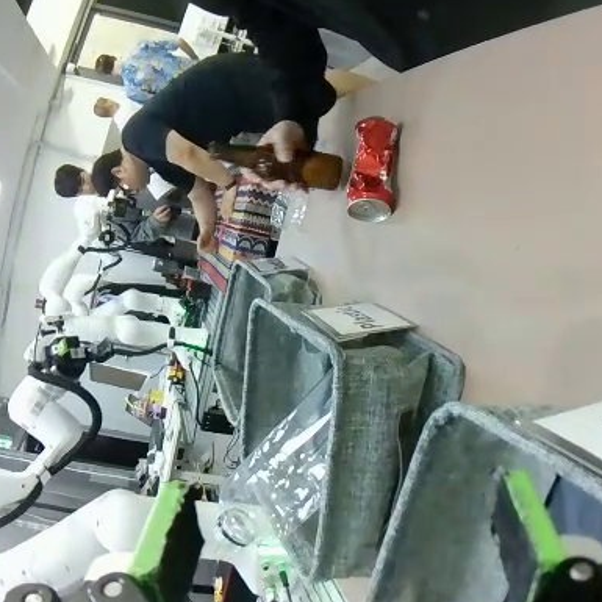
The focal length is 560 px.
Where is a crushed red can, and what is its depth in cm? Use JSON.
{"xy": [371, 194], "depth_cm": 62.0}
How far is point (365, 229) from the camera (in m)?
0.705
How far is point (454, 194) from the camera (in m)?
0.522
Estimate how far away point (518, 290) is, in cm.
41.0
